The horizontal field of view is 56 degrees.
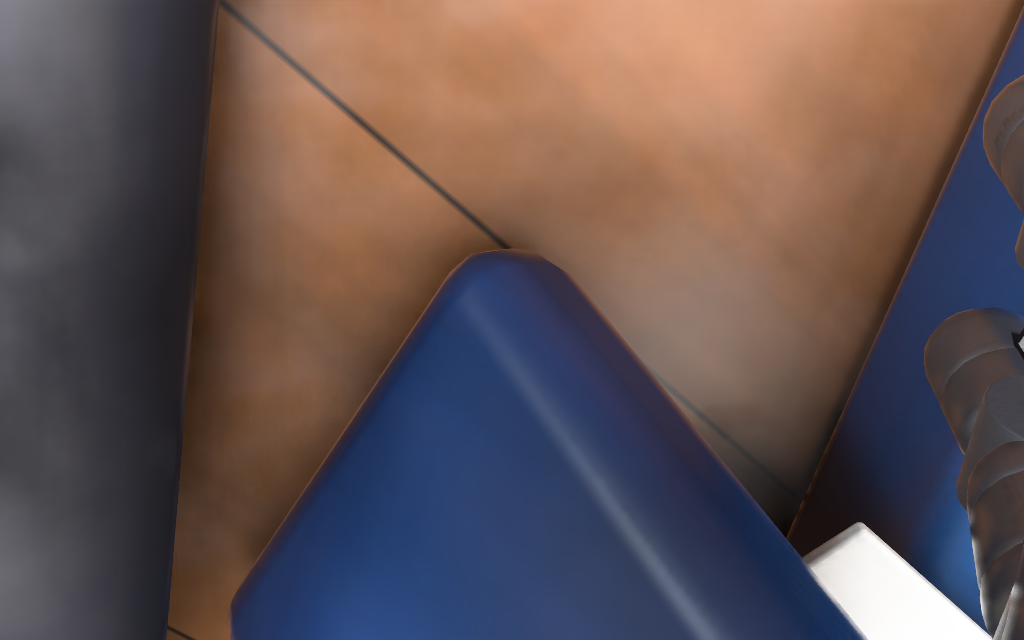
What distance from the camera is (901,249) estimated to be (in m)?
0.203

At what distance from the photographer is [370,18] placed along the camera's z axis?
17.0cm

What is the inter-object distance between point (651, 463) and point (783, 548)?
0.023 metres

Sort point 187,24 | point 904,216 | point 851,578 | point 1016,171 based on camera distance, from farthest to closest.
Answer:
point 904,216
point 851,578
point 187,24
point 1016,171

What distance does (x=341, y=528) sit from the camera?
0.626 ft

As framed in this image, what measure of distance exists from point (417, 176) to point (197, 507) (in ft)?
0.332

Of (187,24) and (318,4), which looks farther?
(318,4)

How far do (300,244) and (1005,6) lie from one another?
13.9 cm

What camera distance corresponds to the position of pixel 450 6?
0.170m

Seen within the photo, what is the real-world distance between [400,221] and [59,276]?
68 mm

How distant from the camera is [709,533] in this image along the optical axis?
0.465 ft

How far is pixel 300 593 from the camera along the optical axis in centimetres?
19.9

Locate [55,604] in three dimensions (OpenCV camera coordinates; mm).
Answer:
(-77, 48, 163)

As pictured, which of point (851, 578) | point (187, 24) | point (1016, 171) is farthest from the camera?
point (851, 578)

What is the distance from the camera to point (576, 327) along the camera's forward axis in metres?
0.166

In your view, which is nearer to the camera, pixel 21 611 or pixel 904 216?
pixel 21 611

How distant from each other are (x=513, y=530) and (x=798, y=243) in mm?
87

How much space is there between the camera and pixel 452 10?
170 millimetres

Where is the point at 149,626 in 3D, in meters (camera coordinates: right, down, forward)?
(-0.068, 0.058, 0.183)

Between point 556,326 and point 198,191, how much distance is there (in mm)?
64

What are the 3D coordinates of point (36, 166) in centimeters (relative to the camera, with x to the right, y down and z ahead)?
(-6.6, -2.1, 13.6)

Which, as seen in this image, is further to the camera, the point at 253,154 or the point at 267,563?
the point at 267,563

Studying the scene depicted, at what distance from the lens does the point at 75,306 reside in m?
0.146
